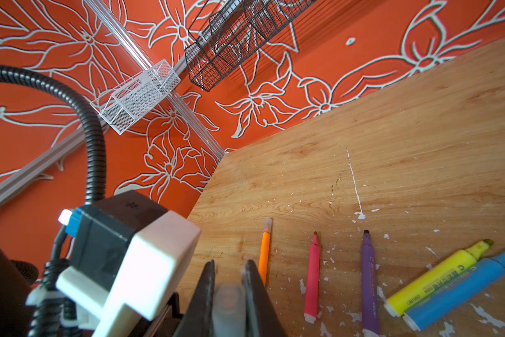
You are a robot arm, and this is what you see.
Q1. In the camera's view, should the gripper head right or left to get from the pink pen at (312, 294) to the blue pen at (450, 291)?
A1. Right.

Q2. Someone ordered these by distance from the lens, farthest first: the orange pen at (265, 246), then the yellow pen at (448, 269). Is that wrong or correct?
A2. Correct.

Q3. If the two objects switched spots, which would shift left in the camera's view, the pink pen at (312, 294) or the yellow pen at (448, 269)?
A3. The yellow pen.

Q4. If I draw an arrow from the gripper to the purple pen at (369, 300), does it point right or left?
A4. Right.

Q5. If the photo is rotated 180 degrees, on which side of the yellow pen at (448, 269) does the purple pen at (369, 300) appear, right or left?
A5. Right.

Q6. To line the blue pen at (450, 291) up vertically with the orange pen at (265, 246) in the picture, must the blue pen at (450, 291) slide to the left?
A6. Yes.

